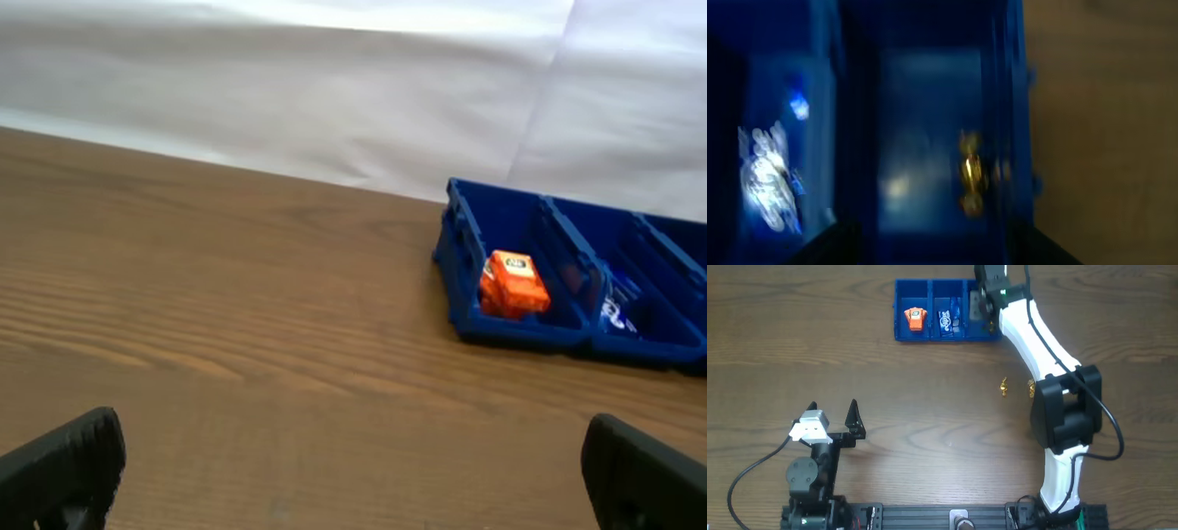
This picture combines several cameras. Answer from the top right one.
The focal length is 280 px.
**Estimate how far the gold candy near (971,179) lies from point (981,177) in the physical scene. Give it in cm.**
0.7 centimetres

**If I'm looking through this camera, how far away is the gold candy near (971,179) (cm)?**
19.1 centimetres

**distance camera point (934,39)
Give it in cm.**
19.3 centimetres

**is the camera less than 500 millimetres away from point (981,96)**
yep

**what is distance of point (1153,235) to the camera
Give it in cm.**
20.6 centimetres

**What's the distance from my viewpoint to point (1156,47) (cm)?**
22.4 centimetres

